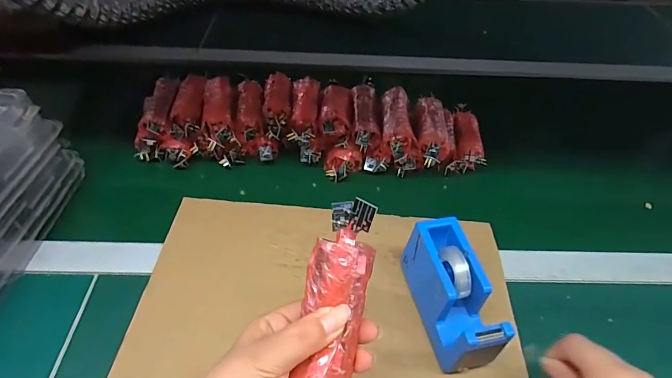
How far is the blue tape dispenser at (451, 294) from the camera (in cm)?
39.1
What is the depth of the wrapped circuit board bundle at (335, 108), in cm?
57.3
